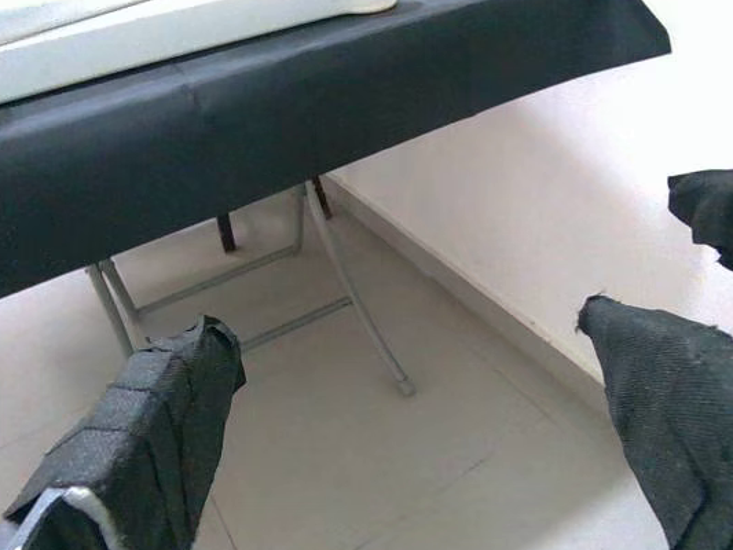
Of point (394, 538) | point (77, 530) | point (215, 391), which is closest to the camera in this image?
point (77, 530)

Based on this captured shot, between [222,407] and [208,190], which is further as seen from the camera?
[208,190]

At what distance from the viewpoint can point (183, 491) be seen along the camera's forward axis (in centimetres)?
7.5

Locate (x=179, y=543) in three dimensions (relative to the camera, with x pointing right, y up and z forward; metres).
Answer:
(-0.026, -0.037, 0.076)

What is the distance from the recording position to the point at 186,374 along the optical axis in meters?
0.08

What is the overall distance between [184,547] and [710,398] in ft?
0.24

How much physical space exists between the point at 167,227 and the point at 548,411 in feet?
2.60

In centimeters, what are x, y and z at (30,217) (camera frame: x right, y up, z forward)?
(-25.0, 4.2, 41.7)

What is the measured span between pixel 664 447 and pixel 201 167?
1.401 feet

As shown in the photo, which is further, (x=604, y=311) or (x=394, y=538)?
(x=394, y=538)

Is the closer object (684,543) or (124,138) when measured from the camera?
(684,543)

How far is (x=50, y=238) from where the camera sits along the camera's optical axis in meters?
0.43

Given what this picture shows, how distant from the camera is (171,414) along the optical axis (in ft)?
0.24

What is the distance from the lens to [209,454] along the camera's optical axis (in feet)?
0.28

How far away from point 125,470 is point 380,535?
900 mm

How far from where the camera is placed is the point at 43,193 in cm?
41.5

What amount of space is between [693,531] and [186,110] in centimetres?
44.2

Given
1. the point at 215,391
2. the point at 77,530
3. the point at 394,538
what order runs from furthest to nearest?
the point at 394,538 → the point at 215,391 → the point at 77,530

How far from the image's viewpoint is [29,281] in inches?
16.95

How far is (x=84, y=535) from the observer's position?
0.195ft

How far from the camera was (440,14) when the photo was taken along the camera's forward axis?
497 millimetres

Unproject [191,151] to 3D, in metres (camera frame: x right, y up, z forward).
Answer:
(-0.139, 0.097, 0.444)

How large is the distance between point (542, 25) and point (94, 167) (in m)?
0.42
